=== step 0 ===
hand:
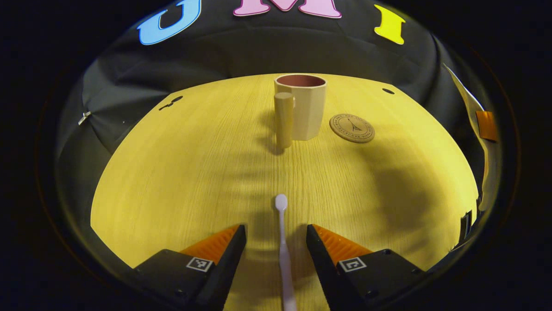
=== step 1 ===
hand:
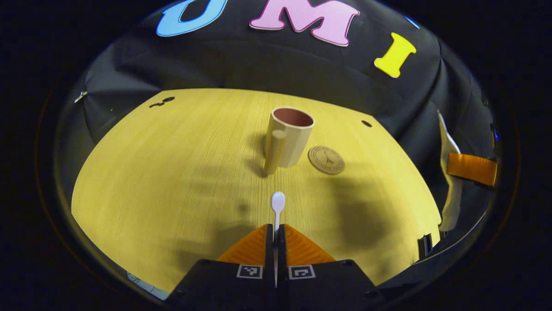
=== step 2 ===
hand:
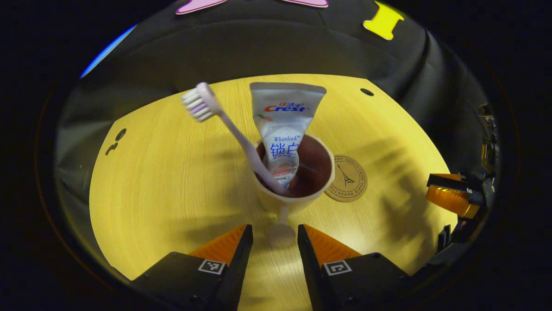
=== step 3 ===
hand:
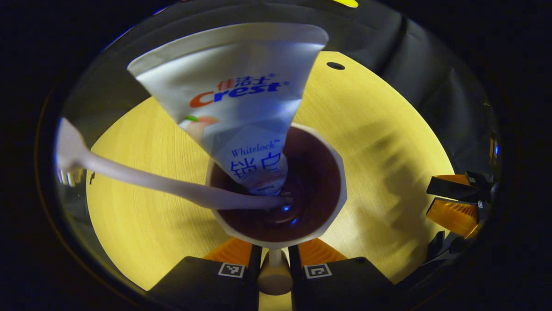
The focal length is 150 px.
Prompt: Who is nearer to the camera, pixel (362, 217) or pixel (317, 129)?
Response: pixel (362, 217)

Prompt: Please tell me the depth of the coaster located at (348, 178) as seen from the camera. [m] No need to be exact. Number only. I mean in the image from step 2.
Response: 0.22

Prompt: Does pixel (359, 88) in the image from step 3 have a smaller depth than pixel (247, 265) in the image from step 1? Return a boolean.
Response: false

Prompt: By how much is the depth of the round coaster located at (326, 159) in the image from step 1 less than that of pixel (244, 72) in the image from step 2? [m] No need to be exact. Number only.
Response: 0.05

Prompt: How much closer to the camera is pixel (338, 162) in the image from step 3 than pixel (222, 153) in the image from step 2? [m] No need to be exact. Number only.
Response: 0.16

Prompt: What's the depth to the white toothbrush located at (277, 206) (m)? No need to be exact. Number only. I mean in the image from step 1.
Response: 0.14

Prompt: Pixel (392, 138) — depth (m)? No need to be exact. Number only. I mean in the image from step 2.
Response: 0.29

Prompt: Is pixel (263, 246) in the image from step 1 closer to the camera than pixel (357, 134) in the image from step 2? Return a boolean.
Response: true

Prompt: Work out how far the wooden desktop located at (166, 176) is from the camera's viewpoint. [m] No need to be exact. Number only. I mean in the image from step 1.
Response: 0.21

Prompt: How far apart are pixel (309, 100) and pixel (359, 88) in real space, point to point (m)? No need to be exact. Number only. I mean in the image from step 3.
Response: 0.15

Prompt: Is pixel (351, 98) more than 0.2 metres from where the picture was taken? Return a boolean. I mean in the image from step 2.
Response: true

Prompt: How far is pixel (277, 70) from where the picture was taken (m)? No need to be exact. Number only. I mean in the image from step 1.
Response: 0.48

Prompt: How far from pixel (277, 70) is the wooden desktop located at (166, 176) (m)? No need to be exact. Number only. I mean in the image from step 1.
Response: 0.53

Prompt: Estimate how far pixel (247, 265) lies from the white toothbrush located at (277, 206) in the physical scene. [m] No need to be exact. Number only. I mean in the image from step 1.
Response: 0.08

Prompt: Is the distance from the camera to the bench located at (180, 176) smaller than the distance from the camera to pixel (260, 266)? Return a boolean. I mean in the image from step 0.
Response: false

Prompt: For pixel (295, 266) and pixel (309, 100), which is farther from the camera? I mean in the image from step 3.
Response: pixel (309, 100)

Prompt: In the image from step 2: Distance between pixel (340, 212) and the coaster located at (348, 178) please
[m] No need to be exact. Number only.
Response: 0.07

